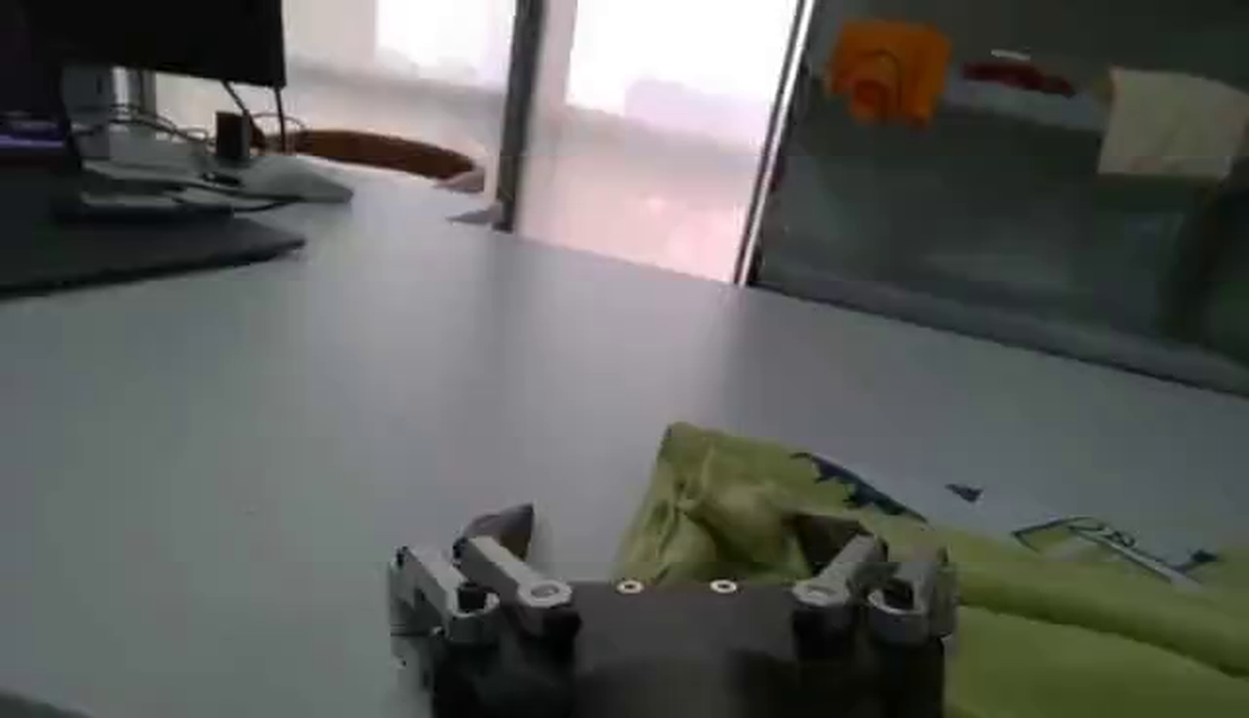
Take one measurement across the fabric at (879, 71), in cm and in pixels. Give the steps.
Real size ~ 18.2 cm
Endpoints: (830, 63), (943, 82)
Size in the image = sqrt((943 - 830)**2 + (82 - 63)**2) = 115 px
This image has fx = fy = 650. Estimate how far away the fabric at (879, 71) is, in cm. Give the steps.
Depth = focal length * real size / size in the image = 650 * 18.2 / 115 = 102.9 cm
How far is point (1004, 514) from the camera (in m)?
0.29
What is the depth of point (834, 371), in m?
0.44
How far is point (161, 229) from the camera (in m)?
0.43
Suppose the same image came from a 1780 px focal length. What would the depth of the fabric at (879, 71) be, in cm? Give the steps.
Depth = focal length * real size / size in the image = 1780 * 18.2 / 115 = 281.7 cm
